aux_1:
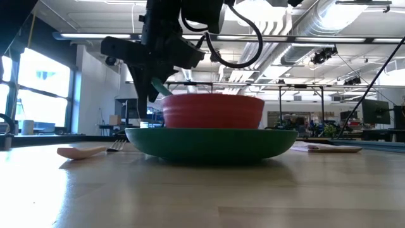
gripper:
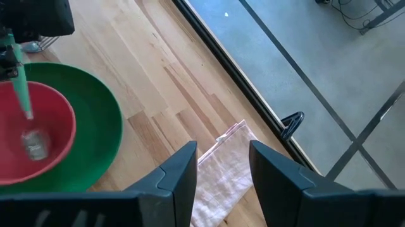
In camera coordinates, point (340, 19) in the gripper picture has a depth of 2.450 metres.
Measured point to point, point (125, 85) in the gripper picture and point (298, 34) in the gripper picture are 2.149 metres apart.
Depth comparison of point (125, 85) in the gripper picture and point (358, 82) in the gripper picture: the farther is point (358, 82) in the gripper picture.
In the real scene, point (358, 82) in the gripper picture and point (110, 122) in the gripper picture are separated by 2.525 metres, point to point.
